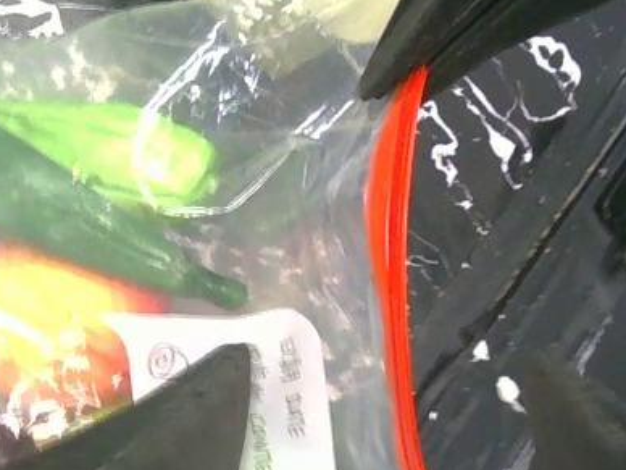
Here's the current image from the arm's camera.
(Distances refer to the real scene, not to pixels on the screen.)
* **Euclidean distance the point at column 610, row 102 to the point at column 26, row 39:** 13.6 inches
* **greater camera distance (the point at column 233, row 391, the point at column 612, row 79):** the point at column 612, row 79
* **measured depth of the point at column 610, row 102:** 17.8 inches
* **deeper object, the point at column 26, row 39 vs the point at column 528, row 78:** the point at column 528, row 78
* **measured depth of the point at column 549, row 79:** 16.9 inches
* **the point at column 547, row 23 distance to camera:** 5.9 inches
